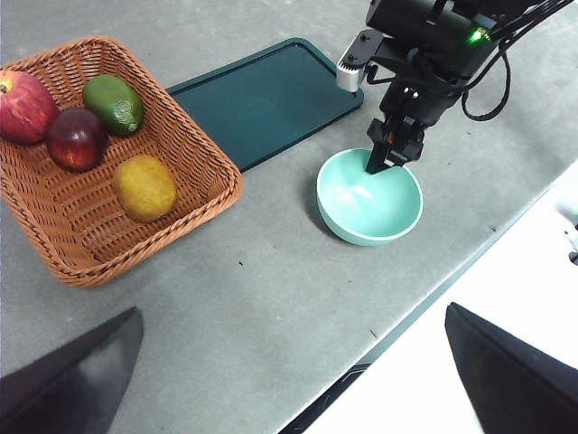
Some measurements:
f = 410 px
how far away is the spot at (254, 385) from the camera in this shot
Answer in inches. -> 15.2
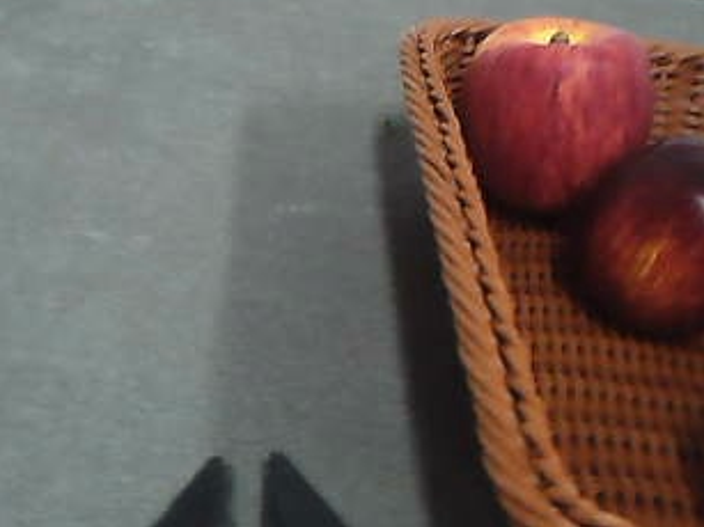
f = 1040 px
how far away is the dark red fruit at (675, 232) from the camera in this shot
Answer in inches. -> 13.0
